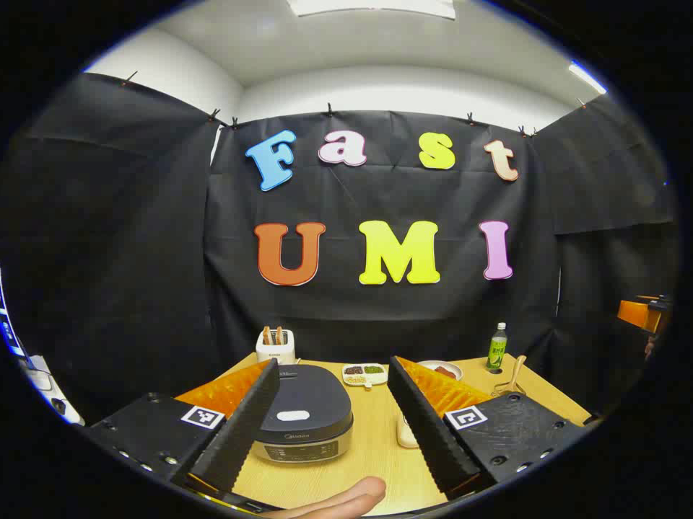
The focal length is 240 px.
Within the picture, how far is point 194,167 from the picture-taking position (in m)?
0.82

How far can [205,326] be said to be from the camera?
858mm

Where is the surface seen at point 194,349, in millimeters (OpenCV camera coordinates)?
(-667, 448, 777)

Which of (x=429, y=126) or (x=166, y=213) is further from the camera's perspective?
(x=429, y=126)

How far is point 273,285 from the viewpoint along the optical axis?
90.2cm

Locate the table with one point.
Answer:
[380, 461]

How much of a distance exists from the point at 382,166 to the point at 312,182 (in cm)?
31.3

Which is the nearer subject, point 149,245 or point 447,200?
point 149,245

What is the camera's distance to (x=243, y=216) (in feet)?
3.04

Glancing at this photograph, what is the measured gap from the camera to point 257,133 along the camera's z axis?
957mm

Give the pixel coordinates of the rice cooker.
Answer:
(304, 422)

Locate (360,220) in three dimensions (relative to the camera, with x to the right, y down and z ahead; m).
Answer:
(0.057, -0.178, 0.920)

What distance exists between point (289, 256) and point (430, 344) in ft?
2.39

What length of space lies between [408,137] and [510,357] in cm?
119.8

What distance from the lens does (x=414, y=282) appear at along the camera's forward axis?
893 millimetres

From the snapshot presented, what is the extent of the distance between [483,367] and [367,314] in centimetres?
53.2

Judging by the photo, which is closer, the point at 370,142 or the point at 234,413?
the point at 234,413

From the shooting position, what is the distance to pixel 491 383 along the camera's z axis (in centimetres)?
53.6

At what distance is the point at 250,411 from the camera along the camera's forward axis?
7.4 centimetres
